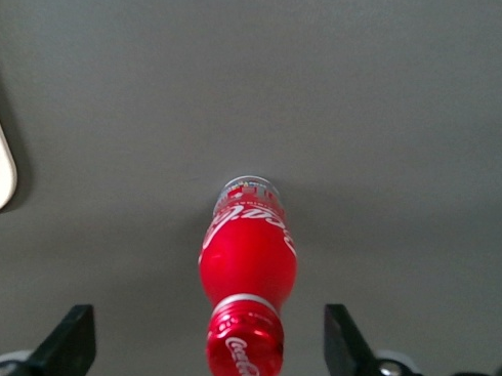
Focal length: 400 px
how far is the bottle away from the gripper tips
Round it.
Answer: 3 cm
